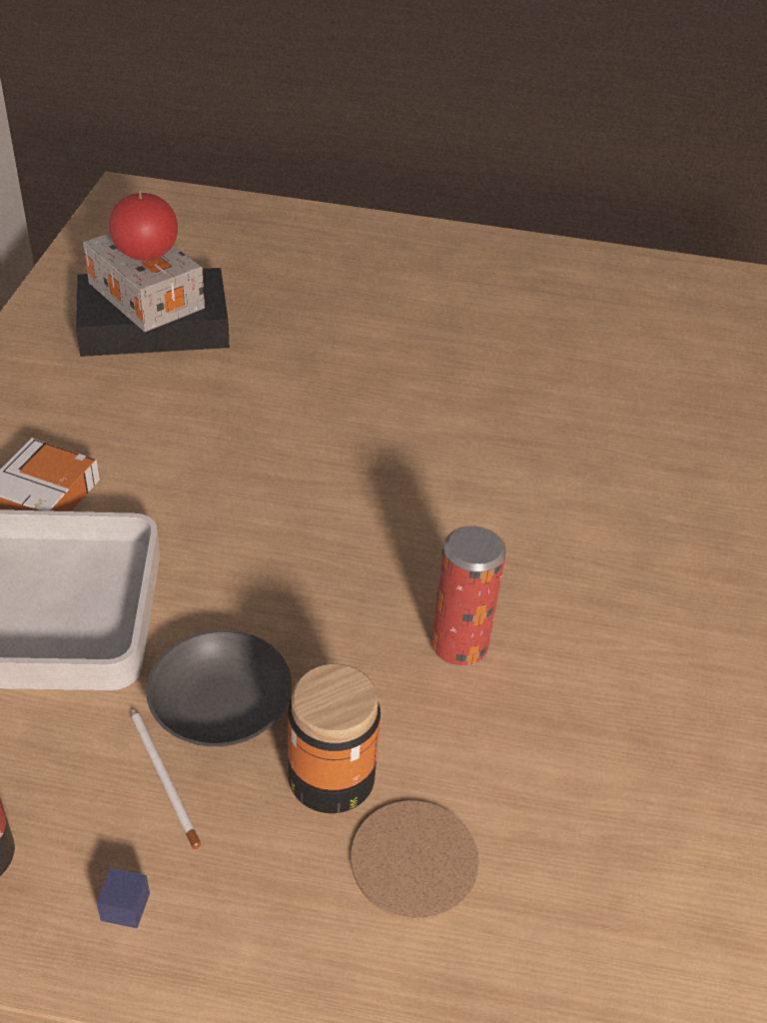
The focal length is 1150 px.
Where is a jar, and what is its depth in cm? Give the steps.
Pixel: (333, 738)
Edges: (288, 738), (378, 738)
Apparent size = 378 − 288 = 90 px
True size ≈ 6.9 cm
Distance = focal length × true size / apparent size = 1150 × 6.9 / 90 = 88.2 cm
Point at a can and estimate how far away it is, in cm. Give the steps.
Pixel: (467, 594)
Edges: (438, 591), (496, 600)
Apparent size = √((496 − 438)² + (600 − 591)²) = 59 px
True size ≈ 5.0 cm
Distance = focal length × true size / apparent size = 1150 × 5.0 / 59 = 97.5 cm
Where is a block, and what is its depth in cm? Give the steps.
Pixel: (123, 898)
Edges: (117, 923), (128, 871)
Apparent size = √((128 − 117)² + (923 − 871)²) = 53 px
True size ≈ 3.8 cm
Distance = focal length × true size / apparent size = 1150 × 3.8 / 53 = 82.5 cm
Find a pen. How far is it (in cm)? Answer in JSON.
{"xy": [166, 780], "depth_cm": 93.1}
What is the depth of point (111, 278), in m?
1.319
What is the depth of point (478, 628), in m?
1.004
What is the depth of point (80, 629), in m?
1.044
